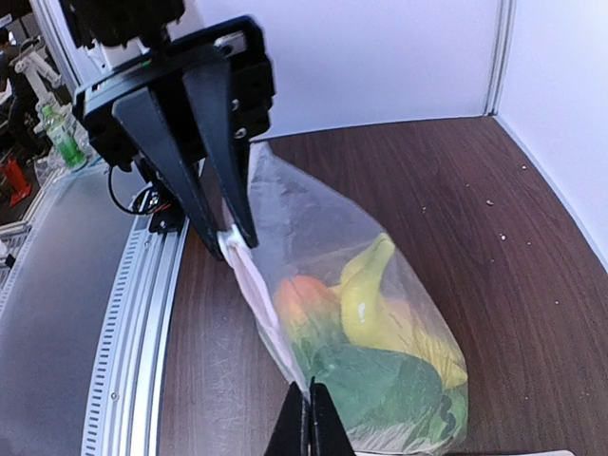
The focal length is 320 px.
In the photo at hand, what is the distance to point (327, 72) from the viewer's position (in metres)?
0.643

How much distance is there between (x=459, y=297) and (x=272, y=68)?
14.94 inches

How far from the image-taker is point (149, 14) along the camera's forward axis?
0.287 feet

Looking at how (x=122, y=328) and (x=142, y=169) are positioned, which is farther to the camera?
(x=142, y=169)

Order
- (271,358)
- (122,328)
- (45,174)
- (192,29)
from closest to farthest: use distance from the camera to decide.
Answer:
(192,29) < (271,358) < (122,328) < (45,174)

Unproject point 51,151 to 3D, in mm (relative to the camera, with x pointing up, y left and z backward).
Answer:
(237, 819, -782)

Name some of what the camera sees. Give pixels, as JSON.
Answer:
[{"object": "yellow banana", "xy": [366, 285]}, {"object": "green pepper", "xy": [380, 380]}]

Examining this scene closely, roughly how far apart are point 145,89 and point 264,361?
0.349 metres

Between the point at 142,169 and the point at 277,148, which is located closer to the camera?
the point at 142,169

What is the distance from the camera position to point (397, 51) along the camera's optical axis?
0.616 m

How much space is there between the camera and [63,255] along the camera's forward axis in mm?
546

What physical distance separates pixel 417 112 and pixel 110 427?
87.3 cm

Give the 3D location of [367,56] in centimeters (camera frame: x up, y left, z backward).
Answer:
(36.4, -12.6, -62.2)

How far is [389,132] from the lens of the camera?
2.199ft

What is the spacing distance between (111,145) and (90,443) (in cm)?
42.9

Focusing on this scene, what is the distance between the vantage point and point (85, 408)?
0.337 m

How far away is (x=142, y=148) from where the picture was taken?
0.115 m

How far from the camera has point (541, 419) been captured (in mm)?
271
